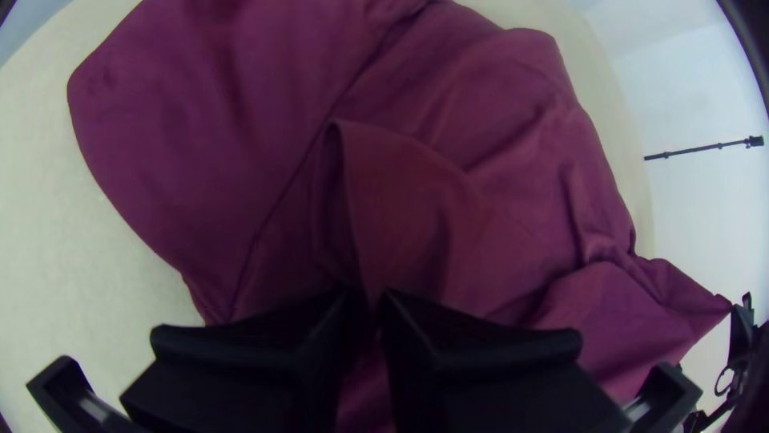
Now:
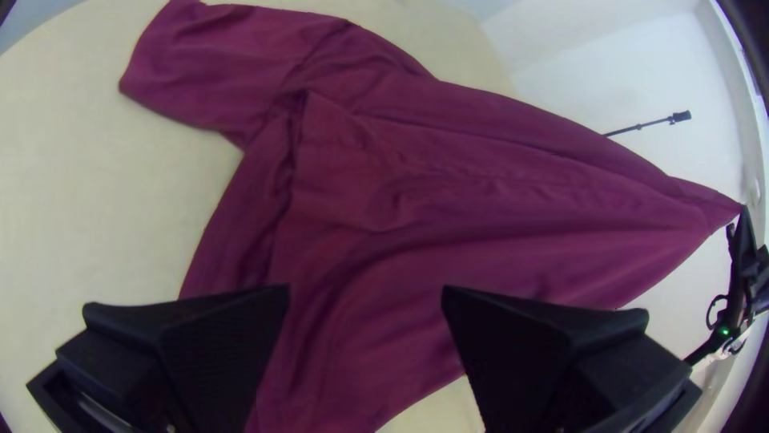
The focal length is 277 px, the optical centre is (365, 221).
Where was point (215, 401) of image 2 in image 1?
on the gripper
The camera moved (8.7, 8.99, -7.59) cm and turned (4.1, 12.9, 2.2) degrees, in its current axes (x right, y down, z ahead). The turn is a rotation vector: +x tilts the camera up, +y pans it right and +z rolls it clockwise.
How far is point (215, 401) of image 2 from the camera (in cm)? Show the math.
In image 1: it moves with the camera, so can't triangulate
Estimated depth ~ 5.5 cm
